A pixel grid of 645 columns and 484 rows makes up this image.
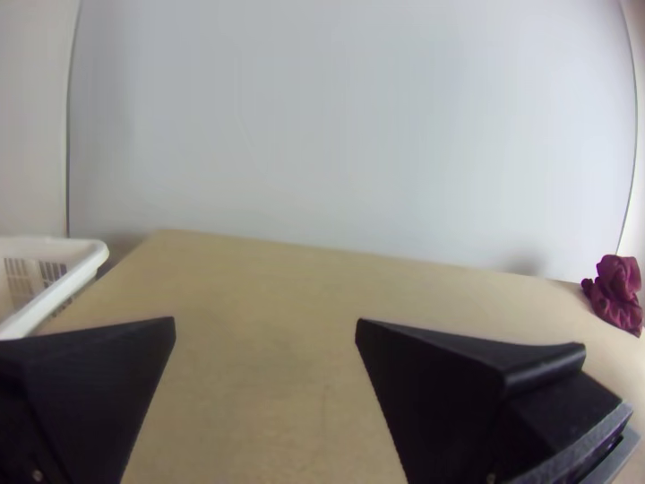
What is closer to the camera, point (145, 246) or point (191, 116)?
point (145, 246)

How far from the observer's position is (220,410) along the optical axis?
193 mm

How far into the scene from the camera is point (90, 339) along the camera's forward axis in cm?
5.4

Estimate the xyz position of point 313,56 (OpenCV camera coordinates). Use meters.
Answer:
(-0.002, -0.371, 0.544)

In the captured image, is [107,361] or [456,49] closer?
[107,361]

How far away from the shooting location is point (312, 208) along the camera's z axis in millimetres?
665

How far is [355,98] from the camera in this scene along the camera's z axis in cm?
58.2

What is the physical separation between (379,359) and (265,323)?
23.0 cm

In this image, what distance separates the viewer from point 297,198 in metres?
0.654

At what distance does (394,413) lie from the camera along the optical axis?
8.1cm

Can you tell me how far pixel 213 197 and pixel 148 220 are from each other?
0.179 metres

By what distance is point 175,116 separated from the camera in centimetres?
56.5

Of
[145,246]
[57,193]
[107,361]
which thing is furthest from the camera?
[57,193]

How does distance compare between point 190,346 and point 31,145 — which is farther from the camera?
point 31,145

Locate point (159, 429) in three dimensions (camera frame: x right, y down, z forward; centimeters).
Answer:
(-10.4, 13.0, 16.0)

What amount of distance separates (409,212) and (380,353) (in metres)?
0.626

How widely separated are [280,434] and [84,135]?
76.8cm

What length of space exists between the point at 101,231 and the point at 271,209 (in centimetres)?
45.7

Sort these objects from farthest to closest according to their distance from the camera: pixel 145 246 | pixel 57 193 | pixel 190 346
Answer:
1. pixel 57 193
2. pixel 145 246
3. pixel 190 346

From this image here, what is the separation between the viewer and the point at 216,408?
0.194m

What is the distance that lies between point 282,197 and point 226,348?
0.438m

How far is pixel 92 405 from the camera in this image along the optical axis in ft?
0.153

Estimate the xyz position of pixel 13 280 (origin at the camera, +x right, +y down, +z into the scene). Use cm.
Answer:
(-57.7, 7.2, 36.2)
